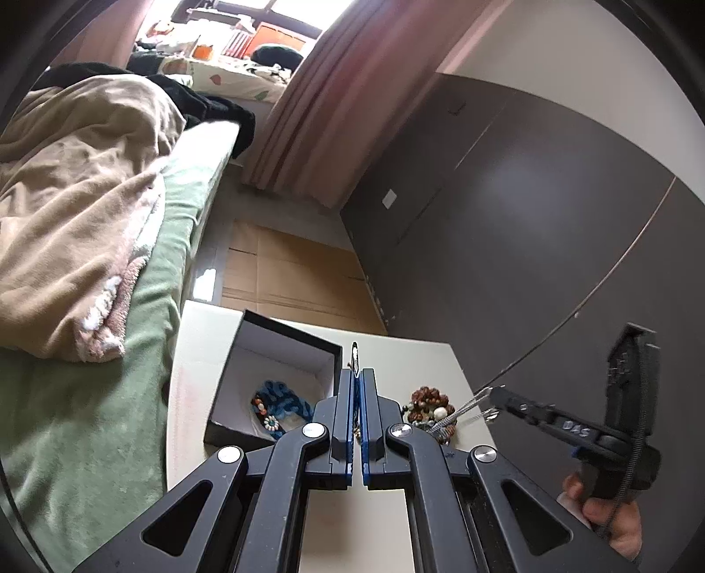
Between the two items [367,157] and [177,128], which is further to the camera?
[367,157]

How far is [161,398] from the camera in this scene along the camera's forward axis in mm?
205

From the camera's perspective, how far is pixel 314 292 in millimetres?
1120

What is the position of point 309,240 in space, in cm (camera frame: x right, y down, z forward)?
(-23.3, -34.0, 136.5)

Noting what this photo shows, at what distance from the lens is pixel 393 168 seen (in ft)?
4.41

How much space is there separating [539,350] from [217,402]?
757 millimetres

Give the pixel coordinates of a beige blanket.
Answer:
(75,212)

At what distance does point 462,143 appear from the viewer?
0.95 meters

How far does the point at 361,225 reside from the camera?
5.012ft

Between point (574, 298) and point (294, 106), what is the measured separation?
1.44 m

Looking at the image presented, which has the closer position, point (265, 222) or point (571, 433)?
point (571, 433)

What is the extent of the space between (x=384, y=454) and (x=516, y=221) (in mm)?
895

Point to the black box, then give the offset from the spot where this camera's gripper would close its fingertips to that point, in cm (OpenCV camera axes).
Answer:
(287, 329), offset (-6.5, -1.3, 12.4)

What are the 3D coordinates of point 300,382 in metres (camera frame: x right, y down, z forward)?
(-0.058, 0.081, 0.280)

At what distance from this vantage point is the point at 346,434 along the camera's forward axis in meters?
0.08

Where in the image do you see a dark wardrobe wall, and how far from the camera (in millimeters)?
(529, 221), 694 millimeters

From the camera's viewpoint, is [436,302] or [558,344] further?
[436,302]

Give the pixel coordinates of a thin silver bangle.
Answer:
(355, 353)

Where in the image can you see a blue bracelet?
[282,397]

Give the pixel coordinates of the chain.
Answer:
(458, 412)

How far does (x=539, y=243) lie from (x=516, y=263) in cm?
10.0

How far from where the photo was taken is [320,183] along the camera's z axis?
1513 mm

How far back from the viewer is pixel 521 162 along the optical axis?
0.72 meters
